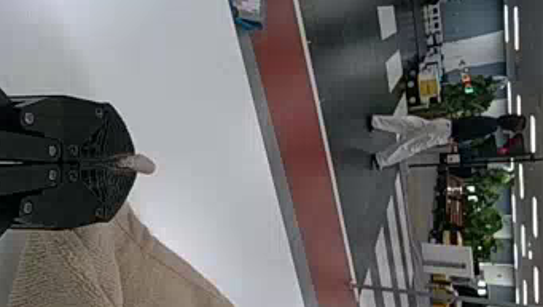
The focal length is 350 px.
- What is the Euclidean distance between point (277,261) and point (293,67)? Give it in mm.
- About 2333 mm.
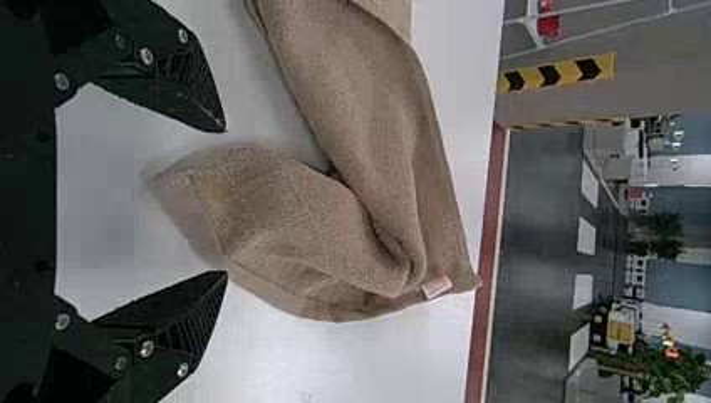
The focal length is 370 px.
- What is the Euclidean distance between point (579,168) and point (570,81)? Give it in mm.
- About 4263 mm.
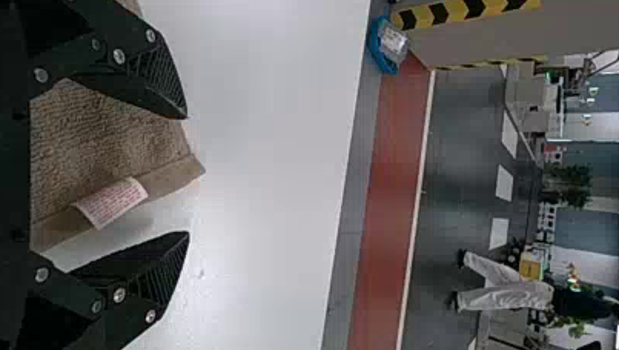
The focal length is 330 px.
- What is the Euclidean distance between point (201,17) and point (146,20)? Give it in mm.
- About 37 mm.
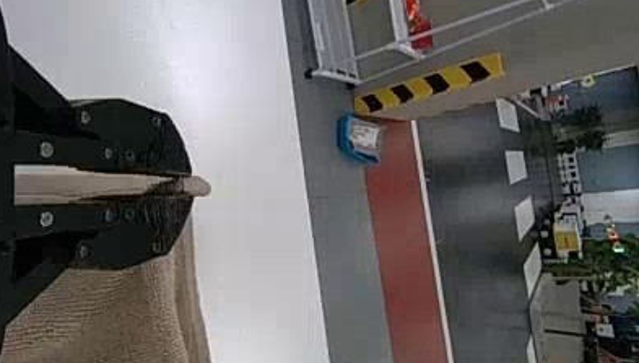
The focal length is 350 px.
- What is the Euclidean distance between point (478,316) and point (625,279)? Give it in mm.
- About 5271 mm.
